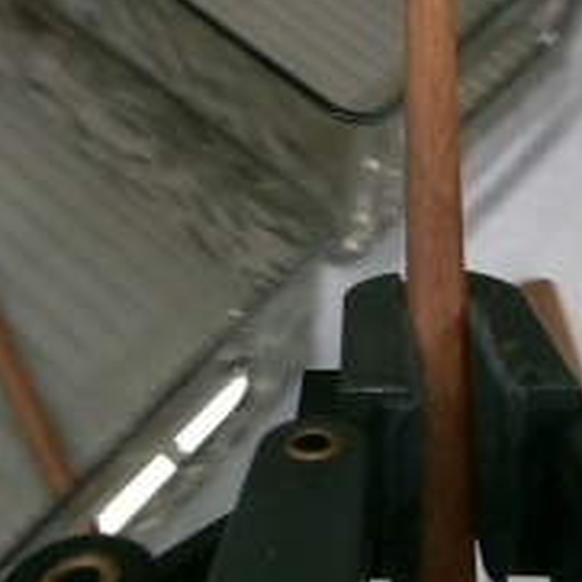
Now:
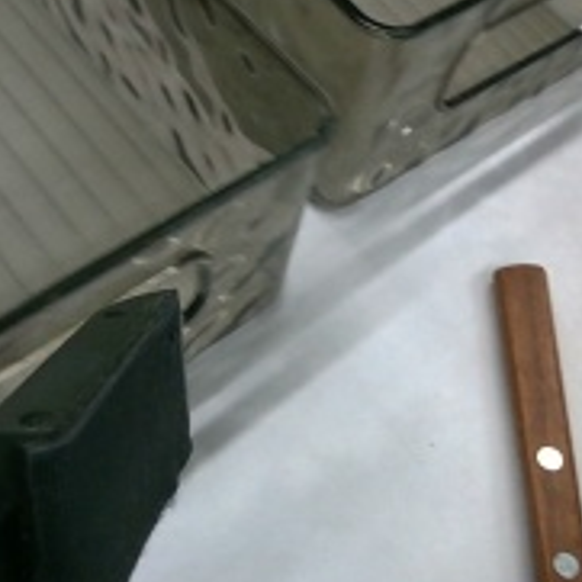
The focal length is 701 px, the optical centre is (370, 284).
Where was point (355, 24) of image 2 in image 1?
[337, 118]
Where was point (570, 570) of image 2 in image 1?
out of view
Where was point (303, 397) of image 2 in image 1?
hidden
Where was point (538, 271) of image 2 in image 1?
[546, 284]
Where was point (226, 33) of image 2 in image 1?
[222, 150]
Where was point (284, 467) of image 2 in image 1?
hidden
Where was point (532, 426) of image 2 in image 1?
hidden
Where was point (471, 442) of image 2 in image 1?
hidden
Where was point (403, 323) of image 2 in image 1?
hidden
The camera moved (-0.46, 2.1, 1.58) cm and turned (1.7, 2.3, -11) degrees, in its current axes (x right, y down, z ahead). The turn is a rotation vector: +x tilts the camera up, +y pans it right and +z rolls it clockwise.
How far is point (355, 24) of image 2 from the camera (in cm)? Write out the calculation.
Same point in image 1: (337, 118)
Lens distortion: small
With the camera's turn undone = (337, 118) rotated by (-1.7, -2.3, 11) degrees = (339, 134)
Parallax in y = 134 − 24 = 110 px
Pixels from centre = 134 − 284 = -150 px
Depth = (focal length × move down − pixels from centre × move ahead) / parallax = (701 × 2.1 − (-150) × 1.58) / 110 = (1472.1 − (-237)) / 110 = 1709.1 / 110 = 15.5 cm
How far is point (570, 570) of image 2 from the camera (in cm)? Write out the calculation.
Same point in image 1: out of view, so can't triangulate
Depth by eye ≈ 17.5 cm
